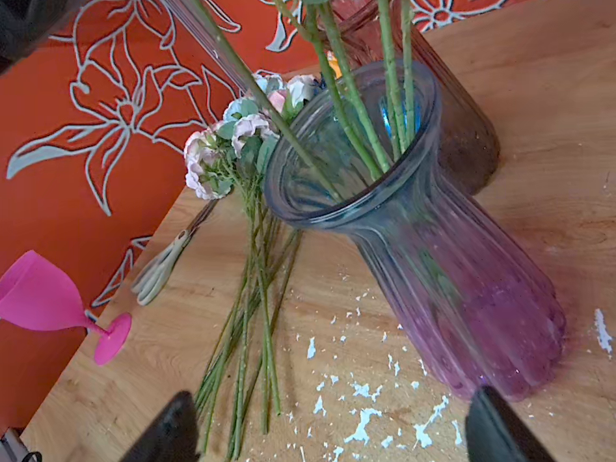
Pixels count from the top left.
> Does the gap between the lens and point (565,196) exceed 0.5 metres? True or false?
False.
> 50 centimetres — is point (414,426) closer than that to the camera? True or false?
True.
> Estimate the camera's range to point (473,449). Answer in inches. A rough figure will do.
About 4 inches.
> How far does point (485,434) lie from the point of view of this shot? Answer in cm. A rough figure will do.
About 9 centimetres.
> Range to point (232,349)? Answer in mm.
About 528 millimetres.
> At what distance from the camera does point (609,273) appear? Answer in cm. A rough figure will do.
About 31 centimetres.
